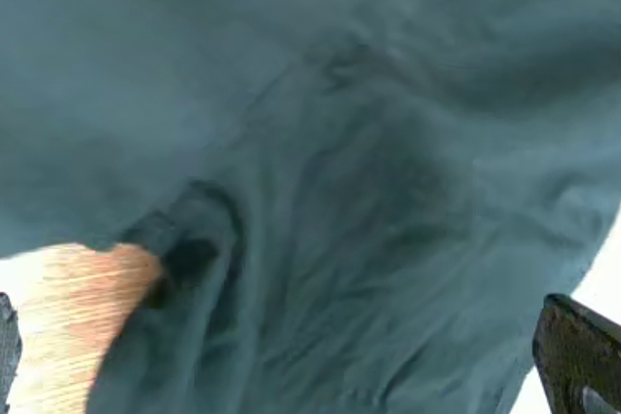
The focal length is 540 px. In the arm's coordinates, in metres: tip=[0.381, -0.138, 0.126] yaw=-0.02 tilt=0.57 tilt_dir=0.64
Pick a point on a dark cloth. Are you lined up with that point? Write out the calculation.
Dark cloth: at (328, 81)
Where the gripper would land: (125, 175)
Offset right in the picture ≈ 0.096 m
Offset up in the picture ≈ 0.038 m
Picture right, in the arm's axes = (cos(yaw), sin(yaw)) = (cos(-0.02), sin(-0.02)) = (1.000, -0.020)
Picture up, in the arm's axes = (-sin(yaw), cos(yaw)) = (0.020, 1.000)
Move = offset right · picture right + offset up · picture up = 0.096 · (1.000, -0.020) + 0.038 · (0.020, 1.000) = (0.097, 0.036) m
Goal = tip + move = (0.381, -0.138) + (0.097, 0.036) = (0.478, -0.102) m
Length of the move = √(0.097² + 0.036²) = 0.103 m
Lined up (within 0.02 m)? 0.103 ≥ 0.02, so no
